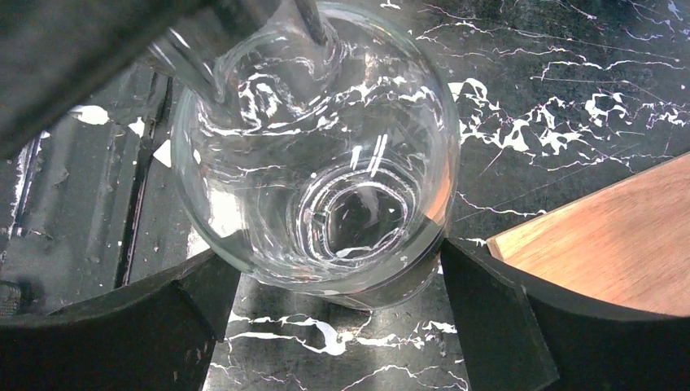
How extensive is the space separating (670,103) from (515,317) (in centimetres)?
36.3

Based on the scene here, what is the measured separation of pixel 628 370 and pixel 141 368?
9.3 cm

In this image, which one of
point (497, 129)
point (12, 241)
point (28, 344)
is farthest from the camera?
point (497, 129)

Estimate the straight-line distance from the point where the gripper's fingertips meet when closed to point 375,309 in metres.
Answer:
0.11

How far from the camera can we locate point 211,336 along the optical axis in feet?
0.38

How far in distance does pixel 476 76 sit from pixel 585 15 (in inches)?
5.28

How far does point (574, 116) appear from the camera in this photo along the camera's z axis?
0.30 metres

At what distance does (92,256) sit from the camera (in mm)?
222

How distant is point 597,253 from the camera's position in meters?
0.26

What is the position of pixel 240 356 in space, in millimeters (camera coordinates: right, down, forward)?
(-67, 100, 224)

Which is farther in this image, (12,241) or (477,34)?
(477,34)

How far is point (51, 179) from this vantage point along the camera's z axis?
225 millimetres

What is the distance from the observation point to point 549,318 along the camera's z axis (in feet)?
0.23

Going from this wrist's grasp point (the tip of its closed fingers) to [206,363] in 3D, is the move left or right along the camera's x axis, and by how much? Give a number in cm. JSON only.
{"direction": "left", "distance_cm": 4.3}

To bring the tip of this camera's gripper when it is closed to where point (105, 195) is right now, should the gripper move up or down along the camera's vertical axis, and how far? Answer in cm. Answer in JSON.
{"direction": "up", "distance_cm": 2.2}

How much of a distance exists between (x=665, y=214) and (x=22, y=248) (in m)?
0.46

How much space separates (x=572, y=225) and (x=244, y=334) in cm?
24.8

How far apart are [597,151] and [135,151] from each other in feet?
1.18

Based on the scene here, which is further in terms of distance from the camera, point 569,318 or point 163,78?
point 163,78

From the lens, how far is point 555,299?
0.08 meters

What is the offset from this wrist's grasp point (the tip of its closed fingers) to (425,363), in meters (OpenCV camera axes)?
(0.057, 0.094, 0.092)

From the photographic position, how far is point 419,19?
29.0cm

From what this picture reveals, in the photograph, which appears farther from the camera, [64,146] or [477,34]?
[477,34]

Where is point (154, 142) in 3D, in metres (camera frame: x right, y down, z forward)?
(-0.132, -0.039, 0.242)

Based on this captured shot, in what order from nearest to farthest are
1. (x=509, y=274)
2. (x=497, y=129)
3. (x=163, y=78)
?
(x=509, y=274), (x=163, y=78), (x=497, y=129)

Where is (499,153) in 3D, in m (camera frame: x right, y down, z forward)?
(0.122, -0.036, 0.279)

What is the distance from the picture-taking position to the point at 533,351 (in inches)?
3.02
